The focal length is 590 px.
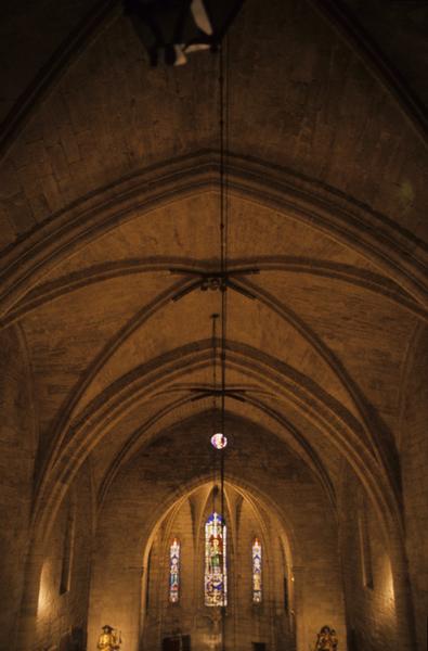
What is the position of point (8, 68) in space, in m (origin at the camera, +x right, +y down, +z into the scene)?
(-2.17, -2.70, 6.24)

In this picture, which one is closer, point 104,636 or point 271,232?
point 271,232

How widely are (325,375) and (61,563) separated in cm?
882

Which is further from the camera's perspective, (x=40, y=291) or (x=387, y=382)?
(x=387, y=382)

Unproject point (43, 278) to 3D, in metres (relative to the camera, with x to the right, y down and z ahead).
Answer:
(-2.56, -0.71, 8.91)

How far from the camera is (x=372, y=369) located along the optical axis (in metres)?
12.3

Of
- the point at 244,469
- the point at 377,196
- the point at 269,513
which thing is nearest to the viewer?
the point at 377,196

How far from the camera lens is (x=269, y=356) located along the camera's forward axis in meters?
14.3

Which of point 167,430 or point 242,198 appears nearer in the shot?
point 242,198

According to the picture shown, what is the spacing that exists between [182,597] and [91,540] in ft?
25.1

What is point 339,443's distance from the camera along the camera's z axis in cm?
1407

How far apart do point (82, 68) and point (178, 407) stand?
13.0m

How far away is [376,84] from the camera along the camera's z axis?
6.67m

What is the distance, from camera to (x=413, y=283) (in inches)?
308

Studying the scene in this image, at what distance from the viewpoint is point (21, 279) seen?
780 centimetres

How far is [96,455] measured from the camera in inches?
712

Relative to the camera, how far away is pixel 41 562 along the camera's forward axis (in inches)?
506

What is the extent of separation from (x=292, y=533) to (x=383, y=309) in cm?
1086

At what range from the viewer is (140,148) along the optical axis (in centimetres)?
791

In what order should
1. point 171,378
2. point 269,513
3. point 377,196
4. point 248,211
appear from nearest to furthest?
point 377,196
point 248,211
point 171,378
point 269,513

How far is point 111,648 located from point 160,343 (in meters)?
9.09

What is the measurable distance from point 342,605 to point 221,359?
9.32 meters

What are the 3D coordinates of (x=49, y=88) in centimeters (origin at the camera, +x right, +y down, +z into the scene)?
(-180, -258, 644)
